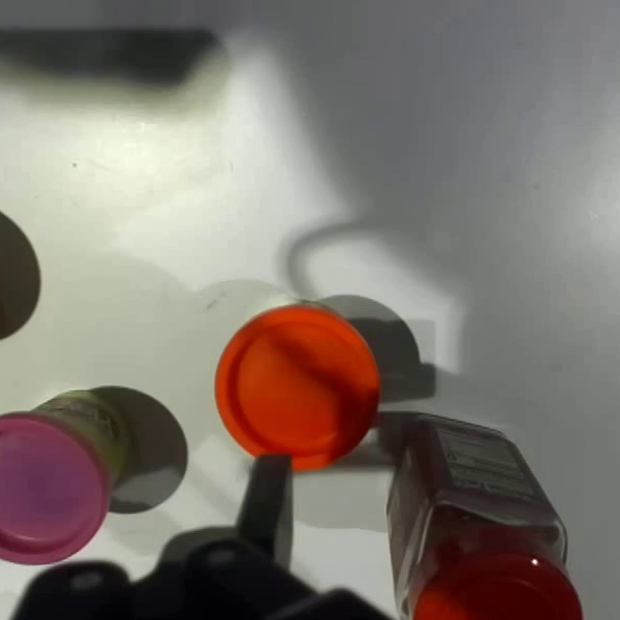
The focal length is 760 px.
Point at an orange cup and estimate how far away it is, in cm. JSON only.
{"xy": [298, 373], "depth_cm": 23.3}
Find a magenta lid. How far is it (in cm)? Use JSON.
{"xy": [27, 482], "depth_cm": 24.5}
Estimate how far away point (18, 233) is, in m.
0.273
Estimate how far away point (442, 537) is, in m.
0.205
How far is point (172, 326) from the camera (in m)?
0.282
